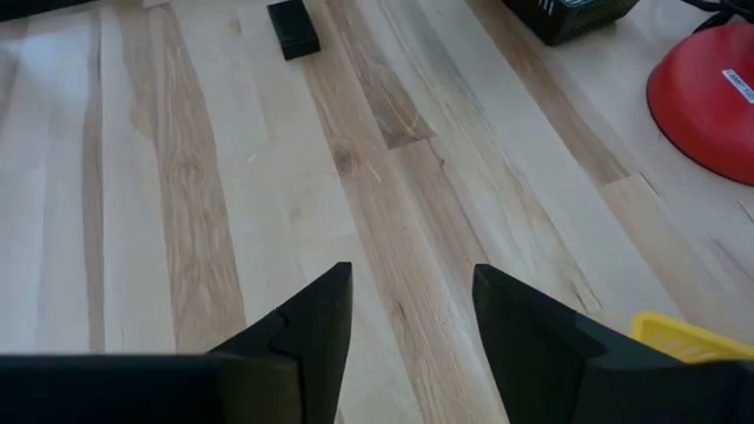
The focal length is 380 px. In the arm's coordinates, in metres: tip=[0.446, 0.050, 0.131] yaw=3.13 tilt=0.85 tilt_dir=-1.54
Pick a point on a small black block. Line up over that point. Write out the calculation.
Small black block: at (291, 22)
Going straight down, the gripper lands at: (407, 355)
Offset right in the picture ≈ -0.097 m
Offset up in the picture ≈ 0.286 m
Picture right, in the arm's axes = (cos(yaw), sin(yaw)) = (cos(3.13), sin(3.13)) = (-1.000, 0.012)
Picture up, in the arm's axes = (-sin(yaw), cos(yaw)) = (-0.012, -1.000)
Move = offset right × picture right + offset up × picture up = -0.097 × (-1.000, 0.012) + 0.286 × (-0.012, -1.000) = (0.094, -0.287) m
Goal = tip + move = (0.446, 0.050) + (0.094, -0.287) = (0.540, -0.237) m
Distance to move = √(0.094² + (-0.287)²) = 0.302 m
Lined up before moving (within 0.02 m)? 0.302 ≥ 0.02, so no
